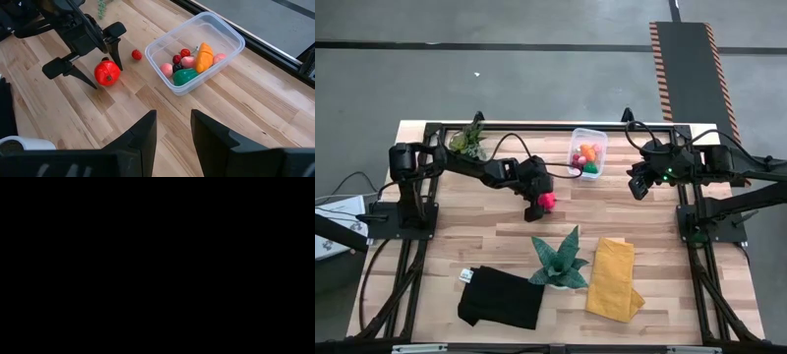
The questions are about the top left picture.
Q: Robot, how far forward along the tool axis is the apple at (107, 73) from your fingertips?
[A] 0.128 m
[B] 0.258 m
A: [B] 0.258 m
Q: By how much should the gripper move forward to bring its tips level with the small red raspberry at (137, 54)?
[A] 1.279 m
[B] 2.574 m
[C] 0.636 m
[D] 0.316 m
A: [D] 0.316 m
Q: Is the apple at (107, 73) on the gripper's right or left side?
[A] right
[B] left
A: [B] left
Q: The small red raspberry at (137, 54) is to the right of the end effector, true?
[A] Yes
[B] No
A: [B] No
